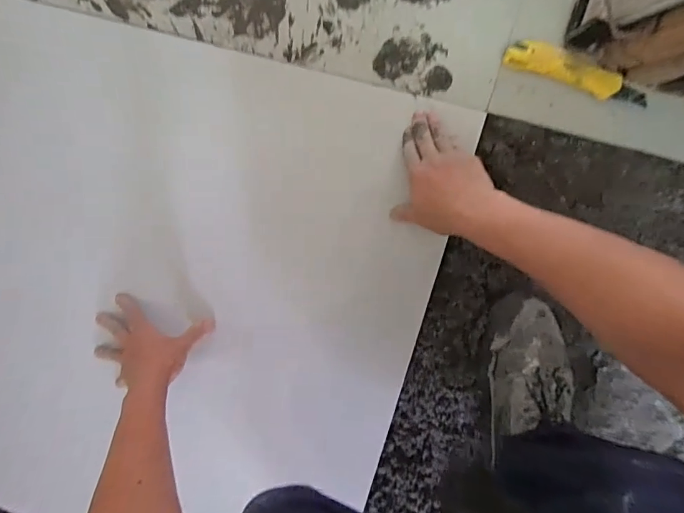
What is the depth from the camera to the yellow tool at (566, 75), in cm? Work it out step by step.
Edges: (504, 52), (647, 102)
Physical span across the view: about 19.3 cm
Apparent span = sqrt((647 - 504)^2 + (102 - 52)^2) = 151 px
Focal length: about 430 px
Depth = focal length * physical span / apparent span = 430 * 19.3 / 151 = 55.0 cm
